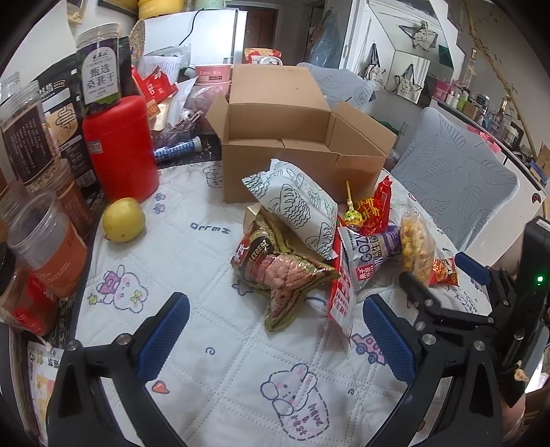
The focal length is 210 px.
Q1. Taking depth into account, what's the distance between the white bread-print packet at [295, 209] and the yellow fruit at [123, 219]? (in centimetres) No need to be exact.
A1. 19 cm

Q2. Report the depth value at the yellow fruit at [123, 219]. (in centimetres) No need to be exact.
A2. 20 cm

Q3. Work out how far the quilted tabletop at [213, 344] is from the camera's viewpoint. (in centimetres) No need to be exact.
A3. 16 cm

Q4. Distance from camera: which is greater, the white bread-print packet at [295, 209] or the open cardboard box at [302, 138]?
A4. the open cardboard box

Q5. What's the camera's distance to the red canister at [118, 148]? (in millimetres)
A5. 197 mm

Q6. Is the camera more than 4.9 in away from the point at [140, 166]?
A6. yes

